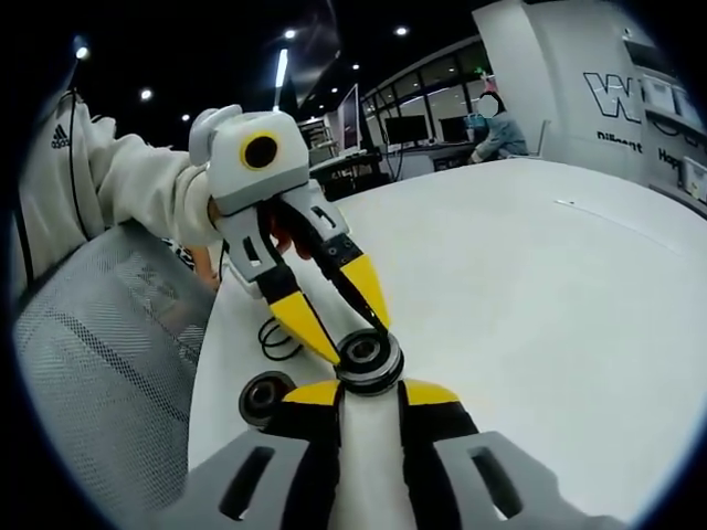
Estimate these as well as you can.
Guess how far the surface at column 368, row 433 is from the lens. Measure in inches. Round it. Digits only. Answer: 4
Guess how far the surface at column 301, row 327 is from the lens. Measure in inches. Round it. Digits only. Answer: 5
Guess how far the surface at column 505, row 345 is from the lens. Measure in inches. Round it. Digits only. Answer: 5
